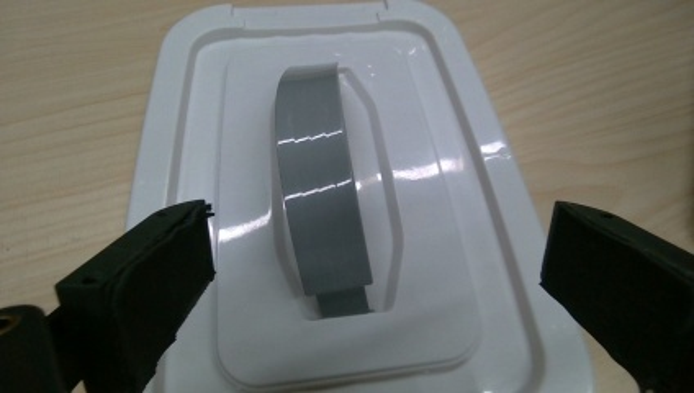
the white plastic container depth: 15.2 centimetres.
